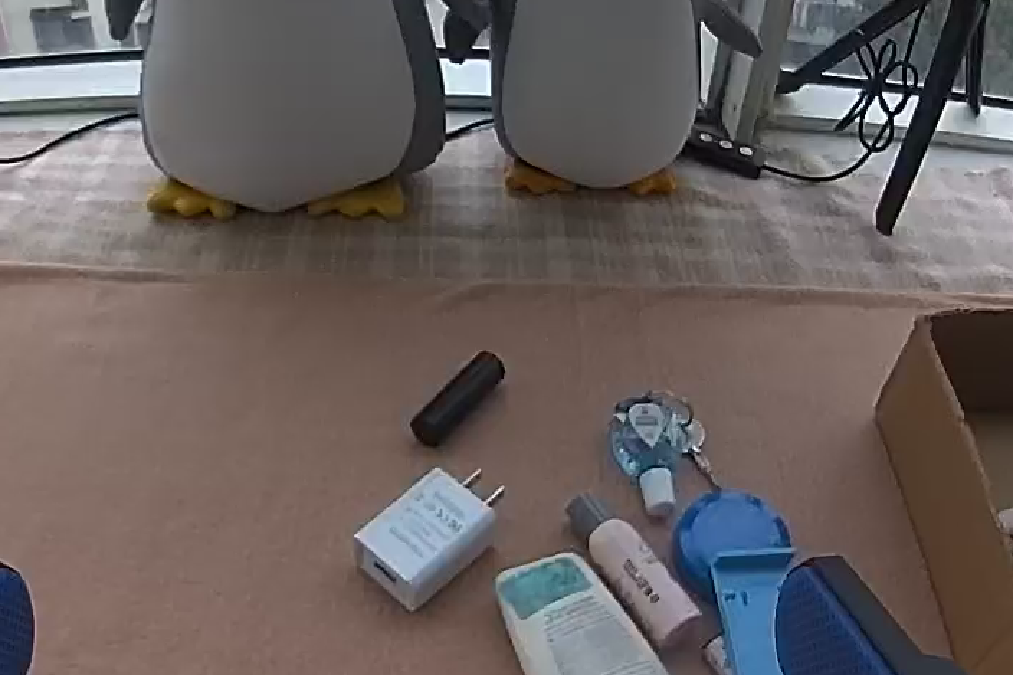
Suppose the photo is turned upside down. Does the blue keychain charm end up nearer the bottom than the small pink bottle located at (630, 572)? -> Yes
Coming at the blue keychain charm from the side opposite the dark cylinder located at (453, 395): is that the right or left in the camera image? -> Right
Would denying that the blue keychain charm is to the right of the white plug adapter be a mistake? -> Yes
In the camera image, the small pink bottle located at (630, 572) is absent from which side of the white plug adapter: right or left? -> Left
With a dark bar growing down from the image's top, would the white plug adapter stay uncovered longer than the blue keychain charm? -> Yes
In a horizontally mirrored copy of this shot, the small pink bottle located at (630, 572) sits on which side of the dark cylinder located at (453, 395), left or right? -> Left
